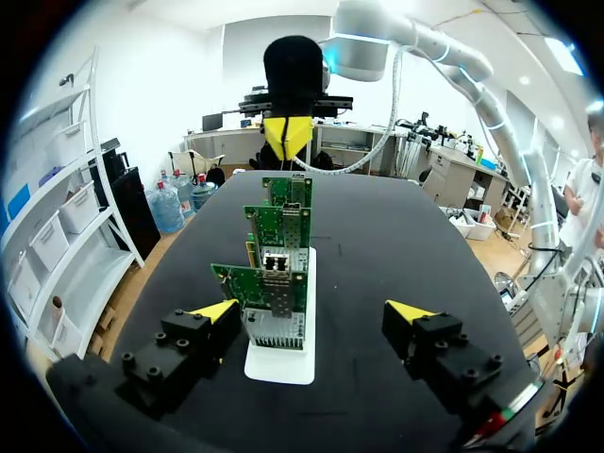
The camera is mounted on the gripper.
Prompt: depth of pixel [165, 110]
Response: 158.3 centimetres

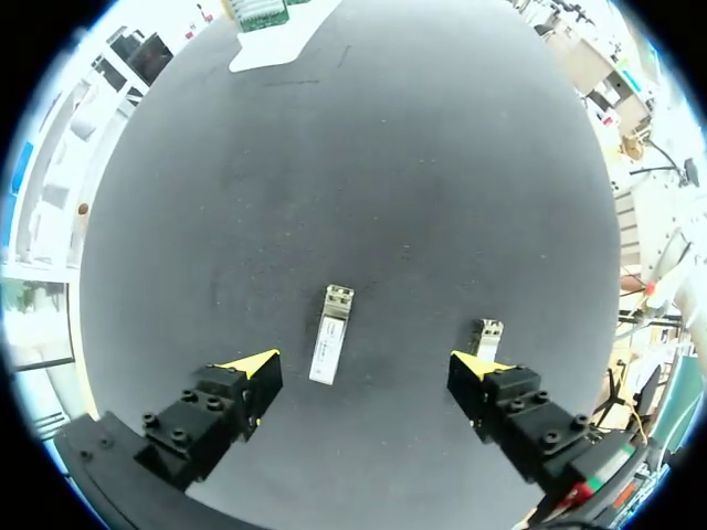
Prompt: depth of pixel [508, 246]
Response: 13.7 centimetres

